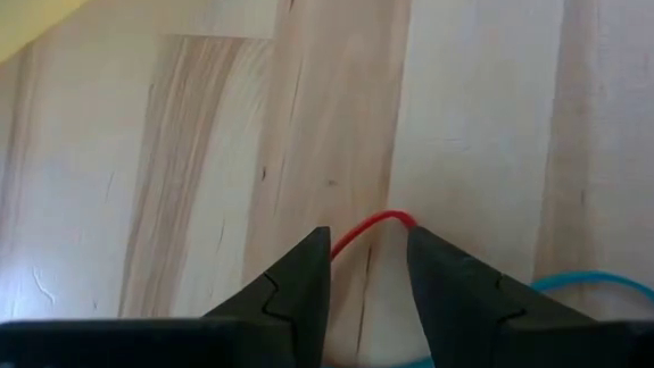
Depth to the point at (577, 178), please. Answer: 9.6 cm
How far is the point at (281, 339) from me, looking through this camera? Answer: 5.1 cm
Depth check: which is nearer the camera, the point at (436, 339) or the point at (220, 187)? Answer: The point at (436, 339)
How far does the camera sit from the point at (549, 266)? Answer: 9.8 cm
